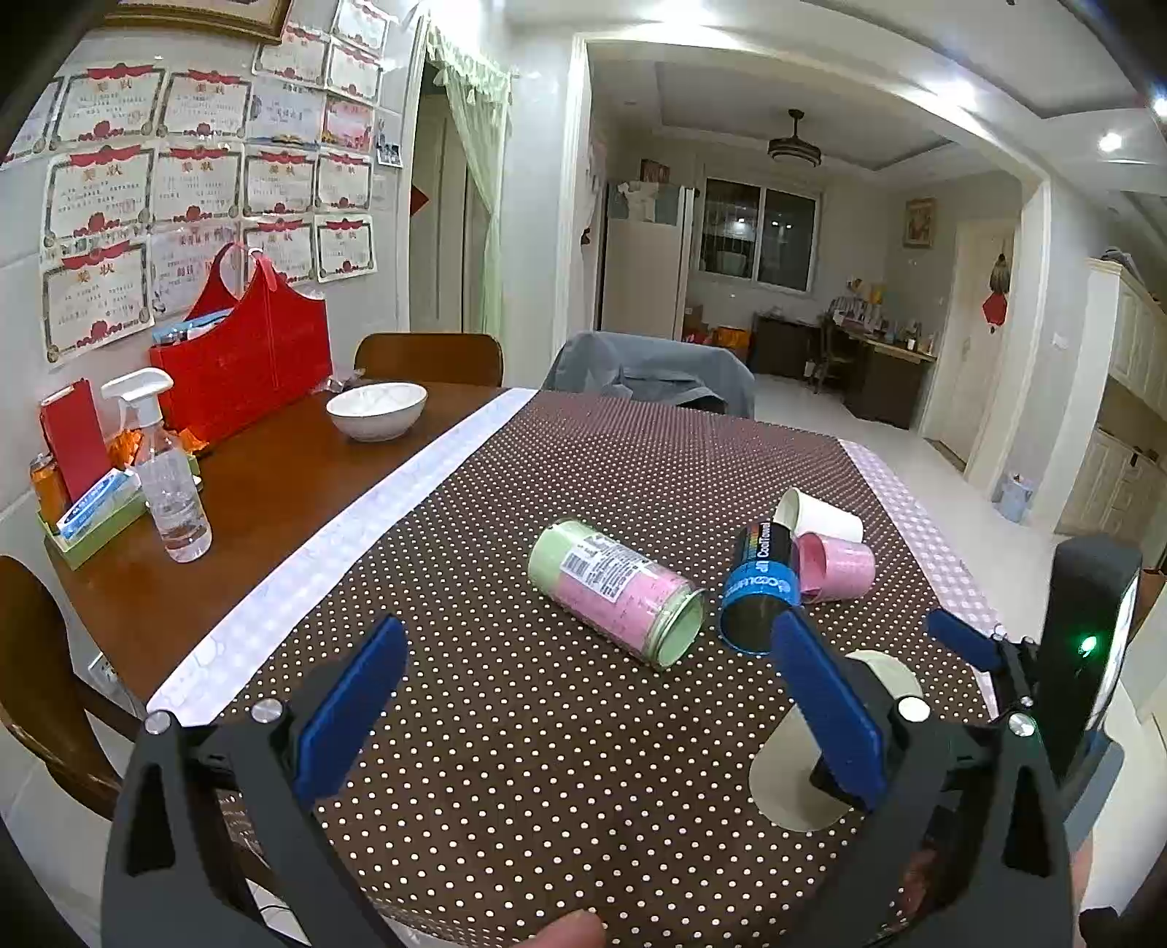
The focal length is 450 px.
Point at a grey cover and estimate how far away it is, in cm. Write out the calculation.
Position in the image: (605, 363)
Edges: (556, 357), (754, 385)
Size in the image = √((754 − 556)² + (385 − 357)²) = 200 px
Real size ≈ 48.9 cm
Depth = focal length × real size ÷ size in the image = 450 × 48.9 ÷ 200 = 110.0 cm
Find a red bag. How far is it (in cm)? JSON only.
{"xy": [265, 356], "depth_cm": 68.5}
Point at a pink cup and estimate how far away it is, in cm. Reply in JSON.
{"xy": [836, 567], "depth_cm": 34.6}
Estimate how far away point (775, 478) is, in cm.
60.3
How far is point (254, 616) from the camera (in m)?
0.301
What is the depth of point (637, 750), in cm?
24.8
